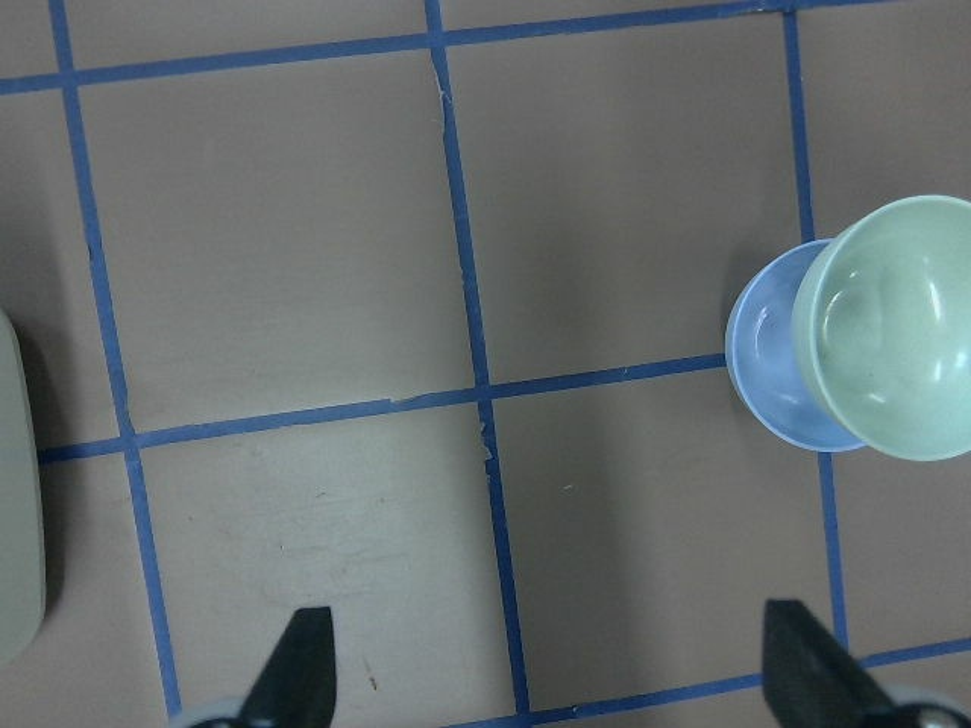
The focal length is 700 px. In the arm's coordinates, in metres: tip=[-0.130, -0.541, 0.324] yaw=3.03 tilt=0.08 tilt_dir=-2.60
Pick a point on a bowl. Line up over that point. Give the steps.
Bowl: at (882, 311)
Where the gripper would land: (479, 421)
Gap right in the image ~ 0.269 m
Gap up in the image ~ 0.073 m
Image right, in the arm's axes = (cos(yaw), sin(yaw)) = (cos(3.03), sin(3.03)) = (-0.994, 0.111)
Image up, in the arm's axes = (-sin(yaw), cos(yaw)) = (-0.111, -0.994)
Move = gap right * image right + gap up * image up = 0.269 * (-0.994, 0.111) + 0.073 * (-0.111, -0.994) = (-0.275, -0.043) m
New position = tip + move = (-0.130, -0.541) + (-0.275, -0.043) = (-0.405, -0.584) m
Length of the move = sqrt((-0.275)**2 + (-0.043)**2) = 0.278 m
Lined up to begin with (within 0.02 m)? 0.278 >= 0.02, so no
